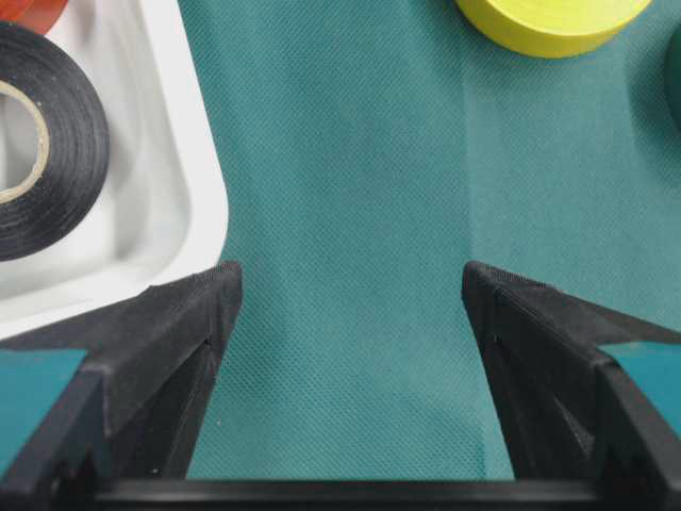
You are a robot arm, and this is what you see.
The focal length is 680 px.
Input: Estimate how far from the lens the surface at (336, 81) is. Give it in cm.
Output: It's roughly 22.9 cm from the lens.
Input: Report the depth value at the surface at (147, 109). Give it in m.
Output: The depth is 0.219 m.
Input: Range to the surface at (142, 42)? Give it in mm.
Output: 195 mm.
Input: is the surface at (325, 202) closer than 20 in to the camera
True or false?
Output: true
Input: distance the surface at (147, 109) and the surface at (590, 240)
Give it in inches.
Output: Roughly 6.0 in.
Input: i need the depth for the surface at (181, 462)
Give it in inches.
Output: Looks like 5.1 in.
